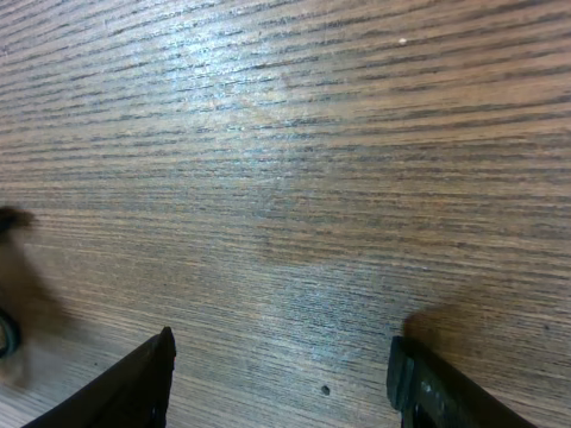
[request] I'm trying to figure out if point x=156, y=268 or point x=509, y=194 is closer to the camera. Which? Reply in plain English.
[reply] Point x=509, y=194, by the look of it.
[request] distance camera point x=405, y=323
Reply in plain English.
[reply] Point x=405, y=323 sits about 9.5 centimetres away.
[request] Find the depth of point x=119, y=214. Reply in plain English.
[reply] The depth is 13.0 centimetres.
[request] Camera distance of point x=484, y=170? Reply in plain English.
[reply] Roughly 7.6 centimetres from the viewpoint.
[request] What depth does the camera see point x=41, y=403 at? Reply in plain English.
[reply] About 21.3 centimetres.
